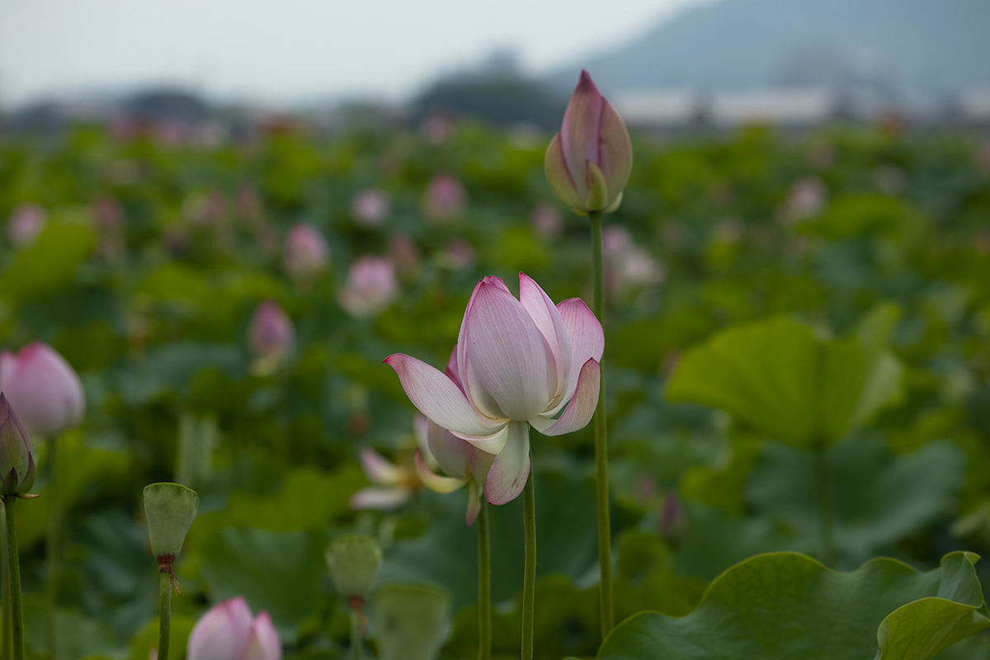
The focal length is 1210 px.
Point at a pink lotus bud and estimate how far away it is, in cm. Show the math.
Pixel: (589, 153)
Endpoints: (587, 73), (587, 214)
Size in the image = 214 - 73 = 141 px
Real size ≈ 12.7 cm
Distance = focal length × real size / size in the image = 1210 × 12.7 / 141 = 109.0 cm
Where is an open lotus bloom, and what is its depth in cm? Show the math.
Pixel: (511, 376)
Endpoints: (464, 437), (572, 299)
Size in the image = √((572 - 464)² + (437 - 299)²) = 175 px
Real size ≈ 13.5 cm
Distance = focal length × real size / size in the image = 1210 × 13.5 / 175 = 93.3 cm
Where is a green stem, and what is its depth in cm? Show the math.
Pixel: (600, 431)
Endpoints: (597, 212), (605, 634)
Size in the image = √((605 - 597)² + (634 - 212)²) = 422 px
Real size ≈ 38.1 cm
Distance = focal length × real size / size in the image = 1210 × 38.1 / 422 = 109.2 cm
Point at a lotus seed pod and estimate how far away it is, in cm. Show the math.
Pixel: (168, 516)
Endpoints: (160, 562), (172, 484)
Size in the image = √((172 - 160)² + (562 - 484)²) = 79 px
Real size ≈ 6.1 cm
Distance = focal length × real size / size in the image = 1210 × 6.1 / 79 = 93.4 cm
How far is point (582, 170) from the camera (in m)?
1.082
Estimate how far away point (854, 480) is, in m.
2.171
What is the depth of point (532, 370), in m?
0.922
